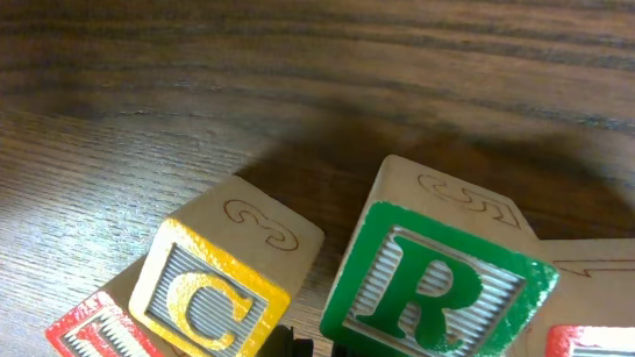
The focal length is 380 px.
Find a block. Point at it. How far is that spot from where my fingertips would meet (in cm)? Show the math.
Where the fingertips would meet: pixel (297, 346), depth ≈ 9.5 cm
Block: pixel (444, 280), depth ≈ 6.1 cm
Forward = object depth - fingertip depth = 6.1 - 9.5 = -3.4 cm
Right of the fingertips ≈ 2.4 cm
Down from the fingertips ≈ -2.3 cm
Straight-line distance = √(forward² + right² + down²) = √((-3.4)² + 2.4² + (-2.3)²) = 4.8 cm
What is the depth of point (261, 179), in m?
0.098
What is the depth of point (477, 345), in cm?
6.3
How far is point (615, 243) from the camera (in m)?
0.078
